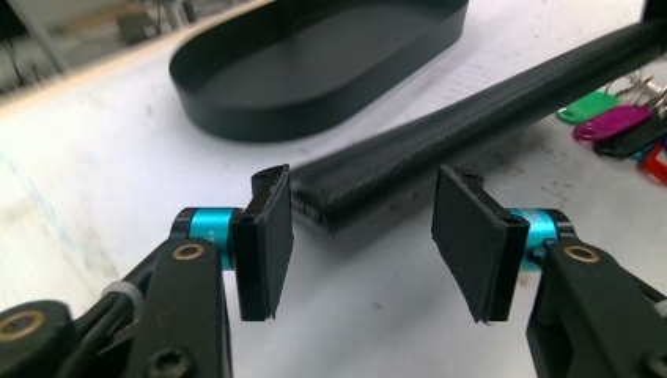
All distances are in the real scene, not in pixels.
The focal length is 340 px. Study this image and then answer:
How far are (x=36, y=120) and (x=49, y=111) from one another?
1.3cm

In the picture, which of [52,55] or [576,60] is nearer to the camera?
[576,60]

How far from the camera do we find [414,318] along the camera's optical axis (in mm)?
146

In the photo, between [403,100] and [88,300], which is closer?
[88,300]

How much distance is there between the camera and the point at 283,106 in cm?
20.7

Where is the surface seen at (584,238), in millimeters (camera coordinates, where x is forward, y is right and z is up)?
(167, 124, -25)

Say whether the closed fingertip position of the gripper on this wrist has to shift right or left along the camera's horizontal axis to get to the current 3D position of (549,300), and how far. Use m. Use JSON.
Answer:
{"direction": "right", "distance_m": 0.034}

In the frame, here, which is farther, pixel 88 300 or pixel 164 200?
pixel 164 200

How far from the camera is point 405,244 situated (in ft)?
0.560

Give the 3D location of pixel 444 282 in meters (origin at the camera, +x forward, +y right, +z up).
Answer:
(0.156, 0.051, -0.043)

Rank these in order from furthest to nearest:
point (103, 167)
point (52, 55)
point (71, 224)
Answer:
point (52, 55)
point (103, 167)
point (71, 224)

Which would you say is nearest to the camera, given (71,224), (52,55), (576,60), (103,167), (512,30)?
(576,60)

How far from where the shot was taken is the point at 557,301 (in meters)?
0.063

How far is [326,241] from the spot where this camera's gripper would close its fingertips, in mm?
65

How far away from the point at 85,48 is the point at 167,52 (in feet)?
6.577

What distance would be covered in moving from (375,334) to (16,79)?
2056mm

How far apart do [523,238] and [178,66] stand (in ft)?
0.879

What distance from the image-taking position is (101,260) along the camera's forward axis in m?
0.175

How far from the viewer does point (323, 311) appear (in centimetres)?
15.0

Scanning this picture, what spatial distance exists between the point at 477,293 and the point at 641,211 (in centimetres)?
15.9

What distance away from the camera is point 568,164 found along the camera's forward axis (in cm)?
20.1

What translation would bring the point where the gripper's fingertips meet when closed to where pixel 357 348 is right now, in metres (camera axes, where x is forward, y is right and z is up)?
(0.025, 0.000, -0.058)

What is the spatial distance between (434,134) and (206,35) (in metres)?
0.250

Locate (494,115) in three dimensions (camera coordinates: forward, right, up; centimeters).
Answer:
(12.9, 6.1, 2.8)

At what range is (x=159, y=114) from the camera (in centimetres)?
26.3

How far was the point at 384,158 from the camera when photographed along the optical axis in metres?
0.106

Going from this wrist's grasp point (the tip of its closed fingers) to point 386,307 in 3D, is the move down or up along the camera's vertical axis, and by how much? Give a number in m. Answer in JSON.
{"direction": "down", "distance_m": 0.045}
